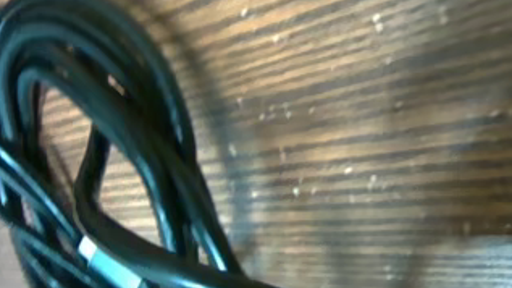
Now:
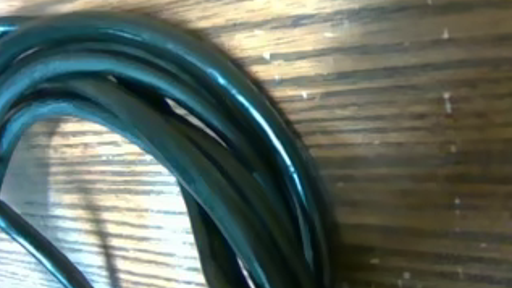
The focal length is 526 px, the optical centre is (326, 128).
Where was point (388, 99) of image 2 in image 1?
[336, 29]
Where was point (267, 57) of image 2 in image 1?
[244, 13]
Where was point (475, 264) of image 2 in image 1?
[421, 155]
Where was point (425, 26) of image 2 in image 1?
out of view
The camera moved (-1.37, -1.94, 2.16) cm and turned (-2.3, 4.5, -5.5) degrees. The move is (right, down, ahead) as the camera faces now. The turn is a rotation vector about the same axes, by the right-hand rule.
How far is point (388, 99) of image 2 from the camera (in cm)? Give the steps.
Match in image 1: (336, 29)
Lens distortion: small
Without the rotation = (336, 29) rotated by (2.3, -4.5, 5.5) degrees = (305, 6)
Parallax in y = 6 − 99 = -93 px
Pixels from centre = 6 − 128 = -122 px
Depth = (focal length × move down − pixels from centre × move ahead) ÷ parallax = (526 × (-1.94) − (-122) × 2.16) ÷ (-93) = (-1020.44 − (-263.52)) ÷ (-93) = -756.92 ÷ (-93) = 8.1 cm
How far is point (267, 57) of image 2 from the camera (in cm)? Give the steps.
Match in image 1: (244, 13)
Lens distortion: small
Without the rotation = (244, 13) rotated by (2.3, -4.5, 5.5) degrees = (213, -21)
Parallax in y = -21 − 57 = -78 px
Pixels from centre = -21 − 128 = -149 px
Depth = (focal length × move down − pixels from centre × move ahead) ÷ parallax = (526 × (-1.94) − (-149) × 2.16) ÷ (-78) = (-1020.44 − (-321.84)) ÷ (-78) = -698.6 ÷ (-78) = 9.0 cm
